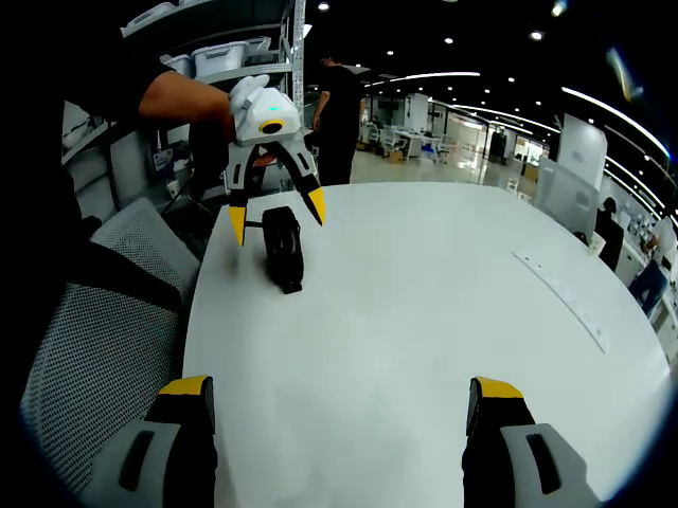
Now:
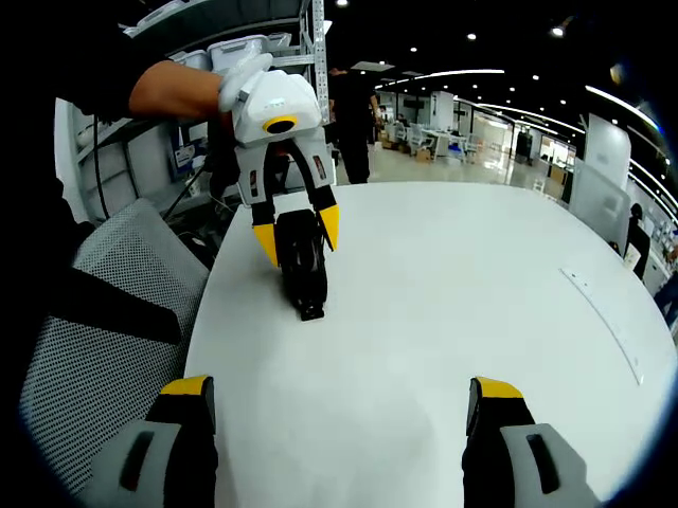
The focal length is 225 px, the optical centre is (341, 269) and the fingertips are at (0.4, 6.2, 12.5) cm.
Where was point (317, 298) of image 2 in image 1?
[296, 278]
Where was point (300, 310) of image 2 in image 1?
[282, 286]
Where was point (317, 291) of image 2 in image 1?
[296, 270]
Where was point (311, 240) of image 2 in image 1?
[291, 230]
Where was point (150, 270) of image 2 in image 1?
[152, 259]
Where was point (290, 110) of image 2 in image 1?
[281, 115]
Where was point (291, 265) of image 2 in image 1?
[275, 248]
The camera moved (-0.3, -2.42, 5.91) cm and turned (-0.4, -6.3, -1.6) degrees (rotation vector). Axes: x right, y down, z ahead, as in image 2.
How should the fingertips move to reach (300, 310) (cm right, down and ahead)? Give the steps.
Match in image 1: (282, 286)
Lens distortion: small
With the camera's turn undone = (282, 286) rotated by (0.4, 6.3, 1.6) degrees = (307, 283)
Disparity in y = 283 − 310 = -27 px
Pixels from centre = 283 − 269 = 14 px
Depth = (focal length × move down − pixels from centre × move ahead) / disparity = (225 × (-2.42) − 14 × 5.91) / (-27) = (-544.5 − 82.74) / (-27) = -627.24 / (-27) = 23.2 cm
Right of the camera ≈ -4.3 cm
Down from the camera ≈ 4.4 cm
Offset = (right, down, depth) − fingertips = (-4.3, 4.4, 23.2) − (0.4, 6.2, 12.5) = (-4.7, -1.8, 10.7) cm
If I closed now, would that point be between the fingertips? no
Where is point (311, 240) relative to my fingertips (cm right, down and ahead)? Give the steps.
Match in image 1: (291, 230)
Lens distortion: too large to triangulate
Estimated depth ≈ 20.9 cm
Right of the camera = (x − centre x) × depth / focal length = (311 − 341) × 20.9 / 225 = -2.8 cm
Down from the camera = (y − centre y) × depth / focal length = (240 − 269) × 20.9 / 225 = -2.7 cm
Offset = (right, down, depth) − fingertips = (-2.8, -2.7, 20.9) − (0.4, 6.2, 12.5) = (-3.2, -8.9, 8.4) cm
If I closed now, would that point be between the fingertips? no
